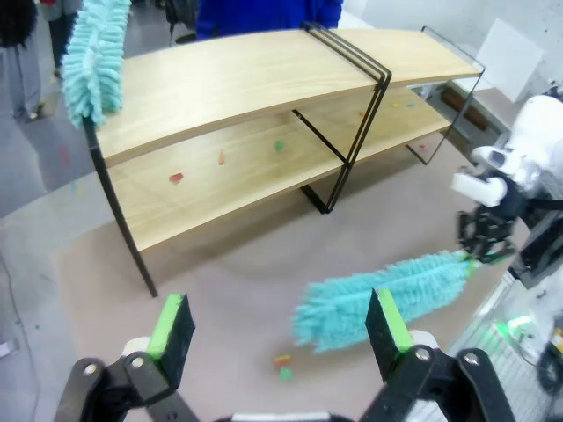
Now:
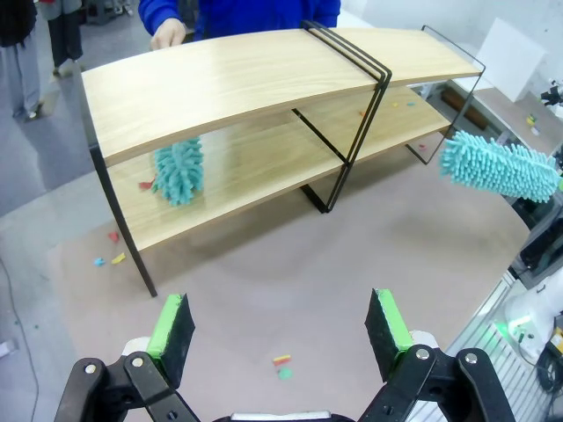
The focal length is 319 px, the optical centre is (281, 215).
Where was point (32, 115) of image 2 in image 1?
[33, 116]
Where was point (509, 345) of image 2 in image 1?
[509, 345]
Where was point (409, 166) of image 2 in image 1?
[409, 167]
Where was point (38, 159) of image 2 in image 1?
[38, 160]
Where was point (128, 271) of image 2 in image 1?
[129, 271]
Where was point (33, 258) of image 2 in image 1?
[34, 258]
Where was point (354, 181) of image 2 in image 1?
[354, 182]
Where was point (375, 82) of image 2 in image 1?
[375, 82]
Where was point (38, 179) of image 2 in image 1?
[38, 180]
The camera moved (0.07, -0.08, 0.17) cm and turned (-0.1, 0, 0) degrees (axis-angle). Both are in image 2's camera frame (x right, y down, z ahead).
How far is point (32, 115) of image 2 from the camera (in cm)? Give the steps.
Same point in image 1: (33, 116)
Lens distortion: too large to triangulate
Depth ≈ 176.8 cm
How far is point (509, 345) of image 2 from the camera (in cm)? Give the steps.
Same point in image 1: (509, 345)
Lens distortion: too large to triangulate
Depth ≈ 72.4 cm
